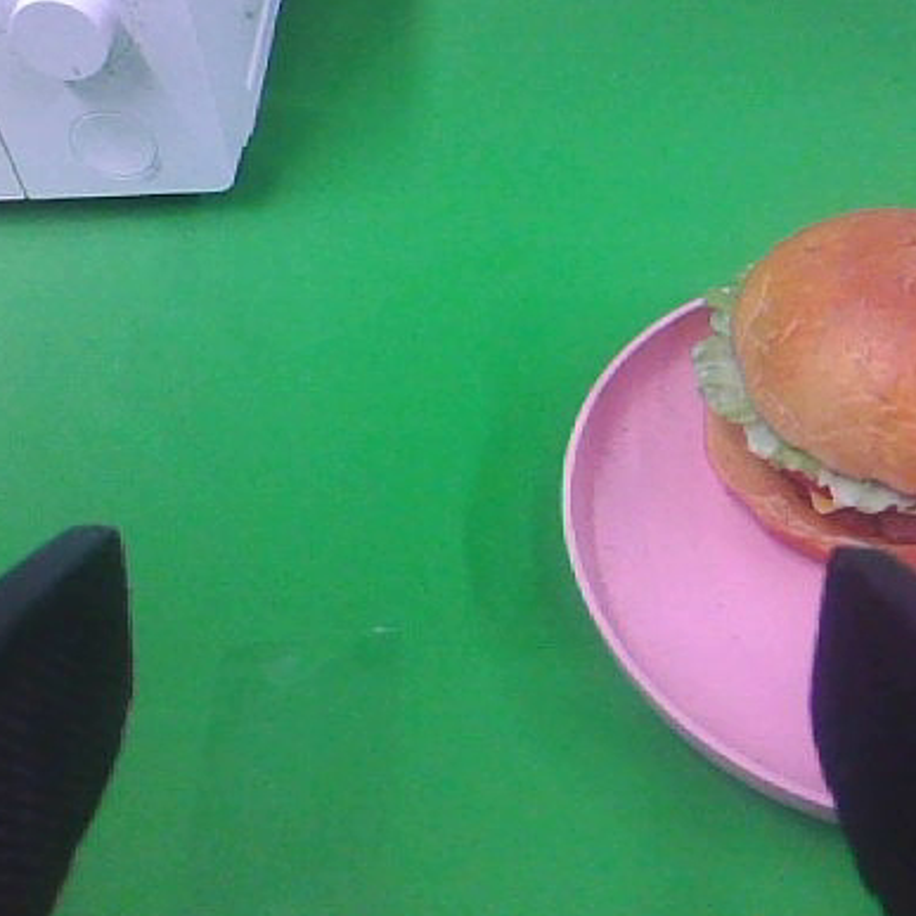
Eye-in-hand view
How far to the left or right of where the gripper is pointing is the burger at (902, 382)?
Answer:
For the burger at (902, 382): 11.9 centimeters right.
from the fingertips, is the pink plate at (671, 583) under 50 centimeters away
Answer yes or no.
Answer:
yes
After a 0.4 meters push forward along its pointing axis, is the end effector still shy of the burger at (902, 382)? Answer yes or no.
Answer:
no
